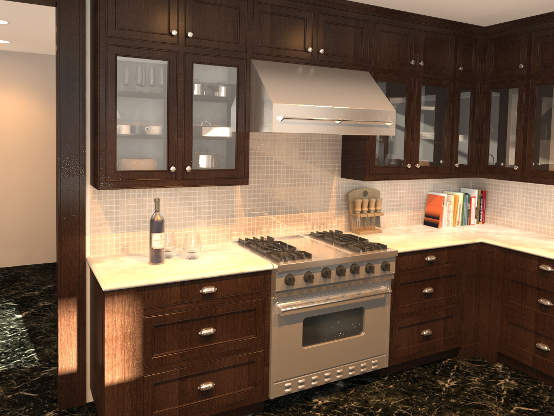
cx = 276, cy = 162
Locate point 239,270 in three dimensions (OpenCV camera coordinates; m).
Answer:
(-0.21, 0.60, 2.67)

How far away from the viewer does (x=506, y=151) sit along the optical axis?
150 inches

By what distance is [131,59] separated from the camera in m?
2.64

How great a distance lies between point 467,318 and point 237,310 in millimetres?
1927

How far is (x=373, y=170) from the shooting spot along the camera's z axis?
3.50 m

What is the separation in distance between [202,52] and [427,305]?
2.33 meters

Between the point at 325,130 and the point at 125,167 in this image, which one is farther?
the point at 325,130

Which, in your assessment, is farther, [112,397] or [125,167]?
[125,167]

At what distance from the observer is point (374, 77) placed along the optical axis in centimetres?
345

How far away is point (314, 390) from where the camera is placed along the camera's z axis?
3116mm

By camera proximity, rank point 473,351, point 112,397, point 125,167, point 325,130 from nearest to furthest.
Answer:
point 112,397 → point 125,167 → point 325,130 → point 473,351

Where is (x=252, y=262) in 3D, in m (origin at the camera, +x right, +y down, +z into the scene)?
(-0.14, 0.58, 2.81)

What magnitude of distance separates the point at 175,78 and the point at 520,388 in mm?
3020

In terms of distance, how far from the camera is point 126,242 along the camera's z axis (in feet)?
9.75

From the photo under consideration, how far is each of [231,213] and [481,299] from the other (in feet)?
6.65

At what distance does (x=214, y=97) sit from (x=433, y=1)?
5.42 feet

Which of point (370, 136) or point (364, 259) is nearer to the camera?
point (364, 259)

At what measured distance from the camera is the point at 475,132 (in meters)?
4.00

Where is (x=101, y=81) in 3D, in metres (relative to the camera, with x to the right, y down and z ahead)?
(-0.94, -0.44, 2.57)

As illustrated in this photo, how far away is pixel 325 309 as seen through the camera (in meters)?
2.97

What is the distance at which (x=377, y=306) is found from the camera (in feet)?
10.4

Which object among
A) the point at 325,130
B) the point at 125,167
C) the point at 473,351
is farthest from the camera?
the point at 473,351

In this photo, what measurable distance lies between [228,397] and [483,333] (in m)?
2.07
